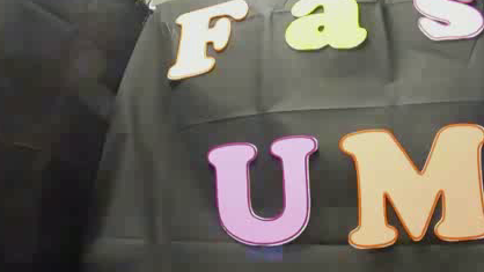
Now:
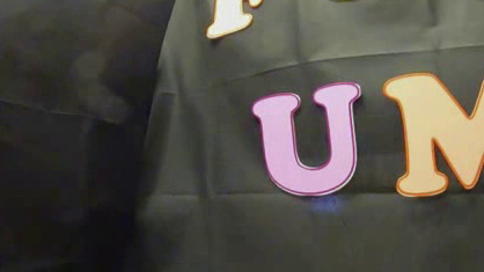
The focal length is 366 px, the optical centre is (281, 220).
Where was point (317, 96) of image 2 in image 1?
[274, 148]
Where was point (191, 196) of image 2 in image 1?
[140, 241]
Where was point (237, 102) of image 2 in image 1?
[193, 148]
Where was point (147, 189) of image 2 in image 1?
[94, 232]
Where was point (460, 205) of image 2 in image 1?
[408, 256]
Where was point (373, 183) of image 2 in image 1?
[325, 235]
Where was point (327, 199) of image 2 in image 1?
[278, 250]
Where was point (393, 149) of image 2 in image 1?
[345, 203]
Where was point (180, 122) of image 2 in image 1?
[132, 162]
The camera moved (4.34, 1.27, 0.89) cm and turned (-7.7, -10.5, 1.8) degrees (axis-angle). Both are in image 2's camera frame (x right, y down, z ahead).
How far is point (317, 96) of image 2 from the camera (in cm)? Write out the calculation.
Match in image 1: (274, 148)
Lens distortion: too large to triangulate
Estimated depth ≈ 85.7 cm
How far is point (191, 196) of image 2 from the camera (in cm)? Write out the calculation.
Match in image 1: (140, 241)
Lens distortion: too large to triangulate
Estimated depth ≈ 102.9 cm
